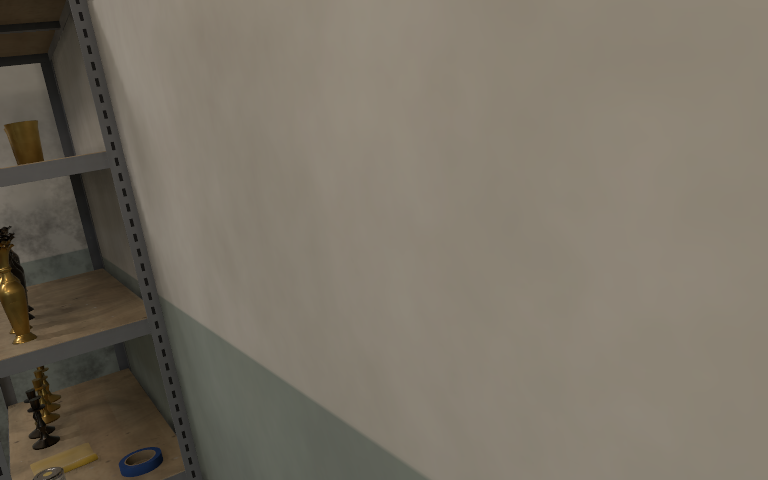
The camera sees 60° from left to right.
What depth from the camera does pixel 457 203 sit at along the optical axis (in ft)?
1.558

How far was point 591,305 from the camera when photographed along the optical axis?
0.385m

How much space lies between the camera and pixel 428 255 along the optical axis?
0.525m

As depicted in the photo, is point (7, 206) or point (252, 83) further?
point (7, 206)

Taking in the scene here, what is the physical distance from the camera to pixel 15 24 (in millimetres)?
1932

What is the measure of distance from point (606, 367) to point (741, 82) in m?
0.179

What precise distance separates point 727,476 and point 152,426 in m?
2.002

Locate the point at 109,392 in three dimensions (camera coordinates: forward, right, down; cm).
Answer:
(244.2, -101.6, 56.5)

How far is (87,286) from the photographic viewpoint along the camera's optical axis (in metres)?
2.266

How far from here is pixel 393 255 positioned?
0.575 meters

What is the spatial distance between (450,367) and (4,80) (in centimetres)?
286.3

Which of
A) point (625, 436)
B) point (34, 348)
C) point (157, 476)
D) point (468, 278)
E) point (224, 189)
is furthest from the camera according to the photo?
point (157, 476)

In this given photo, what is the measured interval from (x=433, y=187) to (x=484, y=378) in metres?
0.149

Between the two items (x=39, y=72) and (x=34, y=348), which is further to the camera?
(x=39, y=72)

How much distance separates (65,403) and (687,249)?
2.534 m

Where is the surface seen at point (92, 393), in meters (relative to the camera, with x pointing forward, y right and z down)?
(2.464, -1.089, 0.573)

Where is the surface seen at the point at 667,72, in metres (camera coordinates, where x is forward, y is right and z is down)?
(0.308, 0.132, -0.078)

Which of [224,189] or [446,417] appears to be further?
[224,189]

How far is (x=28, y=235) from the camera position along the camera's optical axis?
2.839 metres

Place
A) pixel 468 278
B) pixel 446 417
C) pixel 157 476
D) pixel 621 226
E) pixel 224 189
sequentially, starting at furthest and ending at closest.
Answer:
pixel 157 476, pixel 224 189, pixel 446 417, pixel 468 278, pixel 621 226

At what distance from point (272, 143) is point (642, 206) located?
0.501 metres

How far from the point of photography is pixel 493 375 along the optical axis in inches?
19.21

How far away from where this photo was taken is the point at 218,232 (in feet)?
3.431
